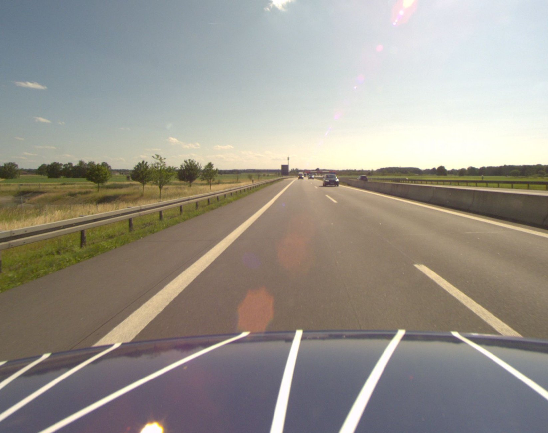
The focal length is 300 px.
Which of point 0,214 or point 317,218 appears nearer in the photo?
point 317,218

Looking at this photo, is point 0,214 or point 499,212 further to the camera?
point 0,214

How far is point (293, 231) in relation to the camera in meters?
8.97

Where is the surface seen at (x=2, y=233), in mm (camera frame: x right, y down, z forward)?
(-9442, 529, 11649)

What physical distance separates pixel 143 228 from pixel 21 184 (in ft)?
269

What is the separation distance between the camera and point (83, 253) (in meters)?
7.50

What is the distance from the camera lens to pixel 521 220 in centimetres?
821

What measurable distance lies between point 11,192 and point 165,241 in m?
82.0

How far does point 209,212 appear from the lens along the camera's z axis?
47.8 ft

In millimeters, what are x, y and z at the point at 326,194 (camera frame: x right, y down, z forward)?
(4238, -1738, 23880)

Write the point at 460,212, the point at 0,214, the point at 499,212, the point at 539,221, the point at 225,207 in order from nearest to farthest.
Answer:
the point at 539,221 < the point at 499,212 < the point at 460,212 < the point at 225,207 < the point at 0,214

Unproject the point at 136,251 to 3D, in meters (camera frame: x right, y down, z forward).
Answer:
(-3.18, 0.77, 7.57)

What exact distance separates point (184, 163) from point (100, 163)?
14797 millimetres

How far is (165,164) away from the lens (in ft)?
107

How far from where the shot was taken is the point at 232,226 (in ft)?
34.4

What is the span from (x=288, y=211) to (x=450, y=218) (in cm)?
650

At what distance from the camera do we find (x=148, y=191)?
55922 mm

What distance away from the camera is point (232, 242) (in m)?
8.17

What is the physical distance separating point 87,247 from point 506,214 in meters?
12.2

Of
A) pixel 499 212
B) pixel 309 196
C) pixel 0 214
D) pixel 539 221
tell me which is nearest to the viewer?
pixel 539 221

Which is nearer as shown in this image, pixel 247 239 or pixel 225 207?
pixel 247 239

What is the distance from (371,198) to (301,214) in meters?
8.28

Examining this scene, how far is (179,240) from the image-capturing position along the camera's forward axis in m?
8.61
